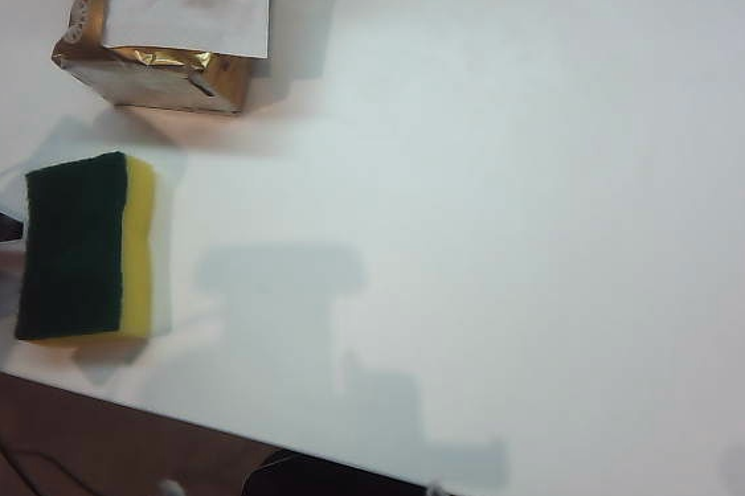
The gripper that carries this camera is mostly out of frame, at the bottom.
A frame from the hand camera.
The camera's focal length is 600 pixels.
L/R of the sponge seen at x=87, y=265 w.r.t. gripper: left
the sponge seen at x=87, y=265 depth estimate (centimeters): 33.5
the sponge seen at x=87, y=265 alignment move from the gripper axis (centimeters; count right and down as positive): -14.9, 9.6
